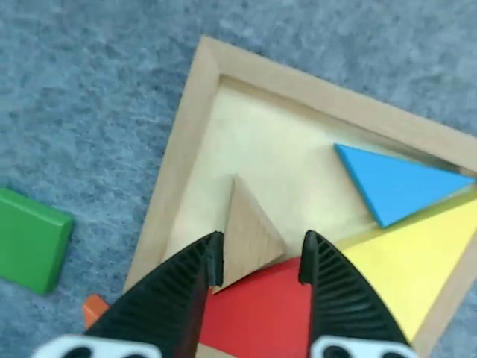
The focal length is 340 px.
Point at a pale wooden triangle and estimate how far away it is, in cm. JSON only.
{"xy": [249, 227], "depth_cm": 12.6}
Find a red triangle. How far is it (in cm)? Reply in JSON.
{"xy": [257, 316], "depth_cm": 12.9}
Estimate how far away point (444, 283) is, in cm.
11.9
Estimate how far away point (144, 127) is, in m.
0.13
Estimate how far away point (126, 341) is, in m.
0.08
